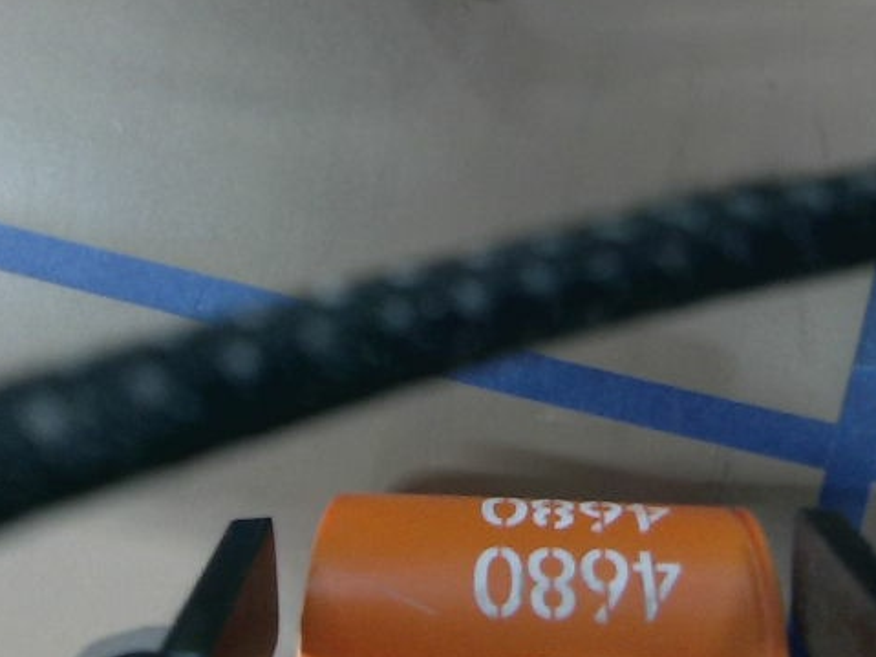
- What lateral offset separates the orange plastic cylinder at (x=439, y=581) from the gripper's fingertips? Use cm.
- left by 1.6 cm
